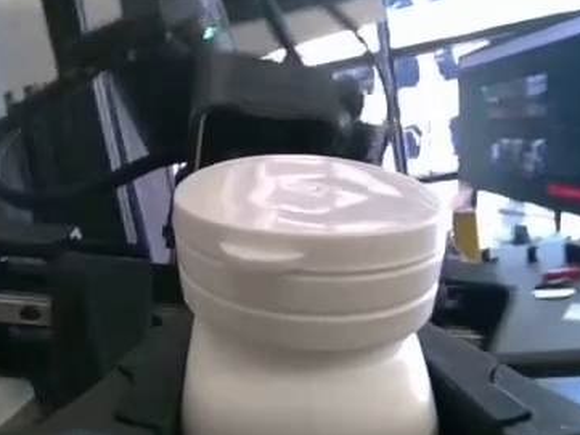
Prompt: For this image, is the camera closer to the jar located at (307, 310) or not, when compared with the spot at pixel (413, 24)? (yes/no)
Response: Yes.

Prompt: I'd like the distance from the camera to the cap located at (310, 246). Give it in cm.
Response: 6.4

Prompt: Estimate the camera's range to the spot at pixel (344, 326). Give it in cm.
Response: 6.6

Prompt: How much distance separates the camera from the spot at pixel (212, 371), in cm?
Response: 7.0

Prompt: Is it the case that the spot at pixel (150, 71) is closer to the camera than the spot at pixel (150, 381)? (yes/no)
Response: No.

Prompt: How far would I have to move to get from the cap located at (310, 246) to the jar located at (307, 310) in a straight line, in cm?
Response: 0.8

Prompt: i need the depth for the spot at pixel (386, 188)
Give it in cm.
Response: 8.1

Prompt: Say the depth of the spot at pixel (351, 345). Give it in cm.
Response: 6.7

